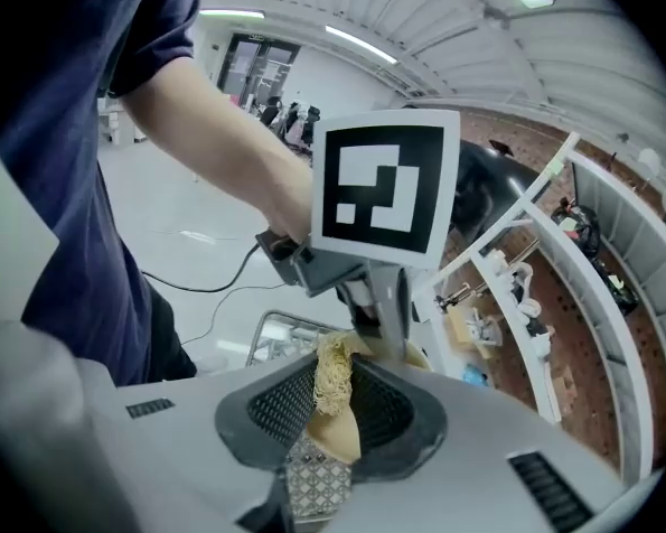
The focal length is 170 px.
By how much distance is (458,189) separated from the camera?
1.170 meters

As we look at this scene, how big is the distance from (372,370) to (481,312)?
1252mm

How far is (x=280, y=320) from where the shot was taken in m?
0.469

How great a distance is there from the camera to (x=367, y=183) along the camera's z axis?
0.251ft

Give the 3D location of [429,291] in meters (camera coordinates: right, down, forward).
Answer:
(0.654, 0.171, 1.053)

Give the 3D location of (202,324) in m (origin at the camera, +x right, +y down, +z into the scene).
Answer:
(-0.738, 0.323, 0.789)

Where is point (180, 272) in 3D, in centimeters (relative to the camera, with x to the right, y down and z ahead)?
(-99.6, 3.8, 89.2)

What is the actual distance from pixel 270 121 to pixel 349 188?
235.9cm

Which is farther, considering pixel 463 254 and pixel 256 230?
pixel 256 230

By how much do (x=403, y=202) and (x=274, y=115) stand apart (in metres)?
2.354

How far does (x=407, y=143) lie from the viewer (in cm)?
6.3

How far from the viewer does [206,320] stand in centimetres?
81.2

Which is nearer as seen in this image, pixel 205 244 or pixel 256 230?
pixel 205 244

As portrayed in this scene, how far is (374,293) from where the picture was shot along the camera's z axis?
0.354ft

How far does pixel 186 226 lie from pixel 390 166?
160.8 centimetres

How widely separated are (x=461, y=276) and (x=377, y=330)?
1.650 meters

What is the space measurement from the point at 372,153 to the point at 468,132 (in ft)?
8.919

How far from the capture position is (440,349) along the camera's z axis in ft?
2.622

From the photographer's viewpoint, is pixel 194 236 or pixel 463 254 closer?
pixel 463 254

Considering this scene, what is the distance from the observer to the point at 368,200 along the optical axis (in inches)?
3.11

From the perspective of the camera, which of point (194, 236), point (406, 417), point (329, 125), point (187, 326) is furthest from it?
point (194, 236)

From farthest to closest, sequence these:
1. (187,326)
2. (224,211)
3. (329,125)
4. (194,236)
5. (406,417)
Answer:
(224,211)
(194,236)
(187,326)
(329,125)
(406,417)

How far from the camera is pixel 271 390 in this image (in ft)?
0.161
